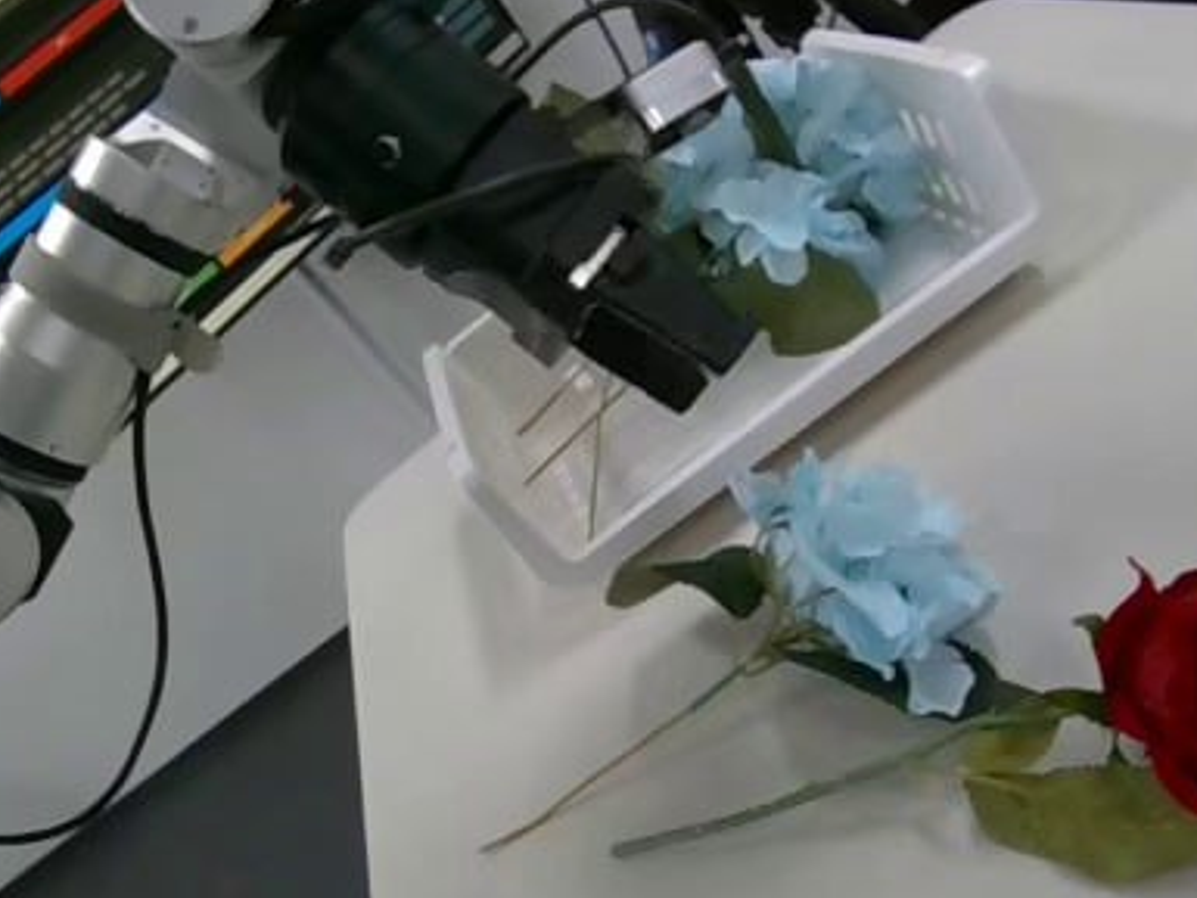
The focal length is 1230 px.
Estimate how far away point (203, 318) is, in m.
1.966
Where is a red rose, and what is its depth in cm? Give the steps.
Location: (1173, 675)
Opposite edges: (1169, 585), (1169, 793)
Span in the image = 793 - 585 = 208 px
True span ≈ 6.8 cm
Depth = focal length × true span / span in the image = 1230 × 6.8 / 208 = 40.2 cm
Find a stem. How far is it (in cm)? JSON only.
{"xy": [909, 756], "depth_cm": 50.4}
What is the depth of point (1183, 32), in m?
0.773
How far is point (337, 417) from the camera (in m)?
2.620
